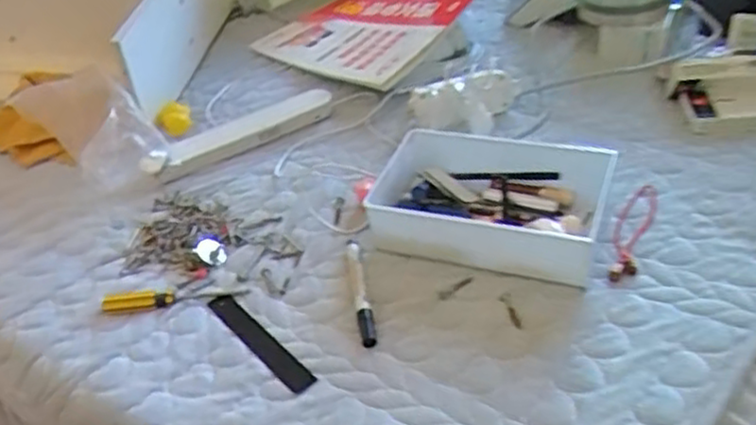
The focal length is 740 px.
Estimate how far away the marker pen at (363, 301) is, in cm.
69.9
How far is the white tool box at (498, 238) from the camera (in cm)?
75.1
